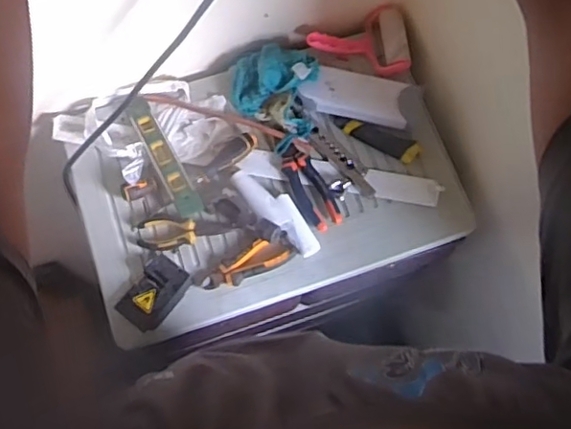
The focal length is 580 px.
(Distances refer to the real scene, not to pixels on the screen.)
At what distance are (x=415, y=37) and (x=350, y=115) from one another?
17.3 cm

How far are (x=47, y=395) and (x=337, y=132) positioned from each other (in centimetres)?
61.9

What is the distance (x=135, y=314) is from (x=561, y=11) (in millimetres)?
749

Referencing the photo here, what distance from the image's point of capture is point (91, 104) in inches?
37.59

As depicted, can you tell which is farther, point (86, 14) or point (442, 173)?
point (442, 173)

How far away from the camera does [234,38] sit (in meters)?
0.925

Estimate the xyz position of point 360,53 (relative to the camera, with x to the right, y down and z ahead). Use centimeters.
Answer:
(12.7, -27.3, 98.0)

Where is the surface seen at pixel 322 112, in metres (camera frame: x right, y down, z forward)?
(0.061, -0.168, 0.954)

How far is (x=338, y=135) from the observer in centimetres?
95.2

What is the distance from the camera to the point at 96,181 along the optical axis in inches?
36.33

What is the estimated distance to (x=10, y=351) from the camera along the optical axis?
2.819 feet

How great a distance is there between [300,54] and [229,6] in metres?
0.134

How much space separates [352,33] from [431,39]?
0.138m

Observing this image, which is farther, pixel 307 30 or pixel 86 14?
pixel 307 30

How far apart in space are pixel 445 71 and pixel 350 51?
0.160 meters

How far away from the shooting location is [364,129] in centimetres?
95.3

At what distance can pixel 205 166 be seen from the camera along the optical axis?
36.60 inches

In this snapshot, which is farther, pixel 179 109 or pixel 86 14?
pixel 179 109

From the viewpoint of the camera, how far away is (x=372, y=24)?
3.263 feet

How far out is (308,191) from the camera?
3.002 feet

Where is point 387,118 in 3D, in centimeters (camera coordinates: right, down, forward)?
(16.6, -15.7, 94.6)
